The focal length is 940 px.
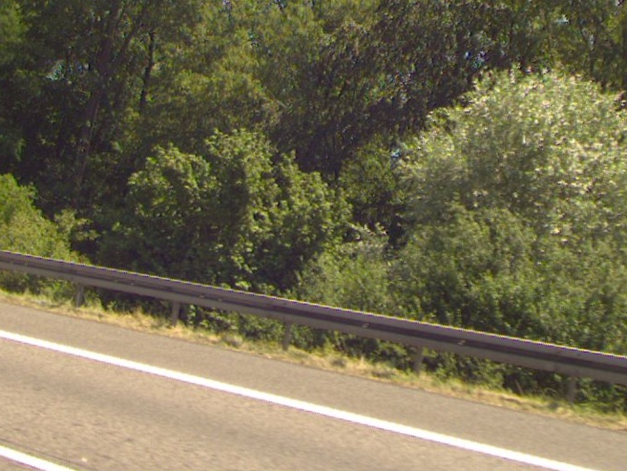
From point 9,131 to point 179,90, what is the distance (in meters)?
14.2

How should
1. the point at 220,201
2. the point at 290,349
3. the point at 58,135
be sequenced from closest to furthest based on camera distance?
the point at 290,349 → the point at 220,201 → the point at 58,135

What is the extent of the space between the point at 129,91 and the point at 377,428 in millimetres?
54347

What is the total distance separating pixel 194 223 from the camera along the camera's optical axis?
61.2 feet

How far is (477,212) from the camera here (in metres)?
17.2

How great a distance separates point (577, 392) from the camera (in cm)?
1166

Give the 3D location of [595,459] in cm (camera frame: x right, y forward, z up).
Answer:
(250, 863, -192)

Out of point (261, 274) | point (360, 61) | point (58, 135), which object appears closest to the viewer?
point (261, 274)

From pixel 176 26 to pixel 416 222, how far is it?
102 ft

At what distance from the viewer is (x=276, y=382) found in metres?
10.5

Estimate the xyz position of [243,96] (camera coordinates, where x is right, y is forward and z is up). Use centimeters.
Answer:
(-338, 4479, 637)

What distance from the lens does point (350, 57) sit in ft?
130

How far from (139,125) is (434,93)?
1485 centimetres

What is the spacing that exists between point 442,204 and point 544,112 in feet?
8.39

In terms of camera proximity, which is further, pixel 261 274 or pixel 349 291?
pixel 261 274

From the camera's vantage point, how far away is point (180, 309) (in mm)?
14463

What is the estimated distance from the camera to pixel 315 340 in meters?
16.0

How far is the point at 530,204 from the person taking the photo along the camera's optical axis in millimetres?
19038

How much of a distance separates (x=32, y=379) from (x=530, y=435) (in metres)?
4.76

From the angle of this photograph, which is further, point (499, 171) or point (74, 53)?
point (74, 53)

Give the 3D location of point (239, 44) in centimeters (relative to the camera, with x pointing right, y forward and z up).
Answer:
(-374, 4638, 908)

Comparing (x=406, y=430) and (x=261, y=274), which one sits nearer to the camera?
(x=406, y=430)

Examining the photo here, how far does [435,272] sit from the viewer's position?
16037mm
